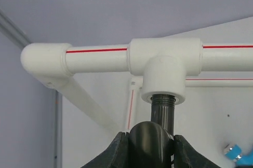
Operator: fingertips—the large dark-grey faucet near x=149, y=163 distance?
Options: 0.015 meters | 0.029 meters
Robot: 0.029 meters
